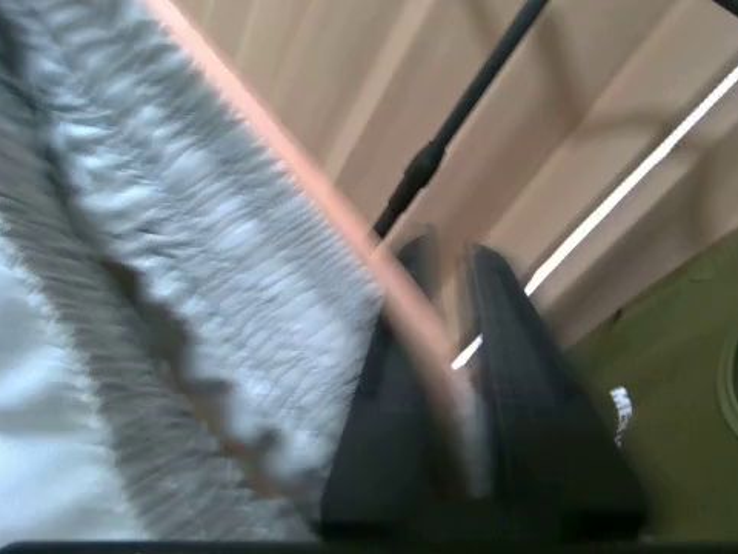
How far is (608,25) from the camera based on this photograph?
1.545 feet

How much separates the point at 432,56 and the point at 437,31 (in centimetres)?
3.2

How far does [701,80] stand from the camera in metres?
0.467

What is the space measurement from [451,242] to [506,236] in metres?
0.076

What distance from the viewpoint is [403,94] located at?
0.707 meters

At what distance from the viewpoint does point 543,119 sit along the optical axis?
0.535 metres

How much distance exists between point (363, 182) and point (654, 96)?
1.448 ft

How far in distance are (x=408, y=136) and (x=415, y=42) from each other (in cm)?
13.3

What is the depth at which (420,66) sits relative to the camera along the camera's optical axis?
676 millimetres

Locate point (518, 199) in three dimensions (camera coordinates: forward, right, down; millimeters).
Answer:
(612, 190, -98)

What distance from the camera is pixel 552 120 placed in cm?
53.8

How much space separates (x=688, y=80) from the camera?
1.559ft

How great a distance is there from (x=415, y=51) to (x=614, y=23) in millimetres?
270

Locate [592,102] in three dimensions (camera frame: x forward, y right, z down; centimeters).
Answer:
(53.0, 25.0, -19.5)

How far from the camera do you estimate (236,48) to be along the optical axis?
33.29 inches

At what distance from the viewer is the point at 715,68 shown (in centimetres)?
45.7

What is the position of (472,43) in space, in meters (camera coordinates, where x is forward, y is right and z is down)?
(0.639, 0.137, -0.306)
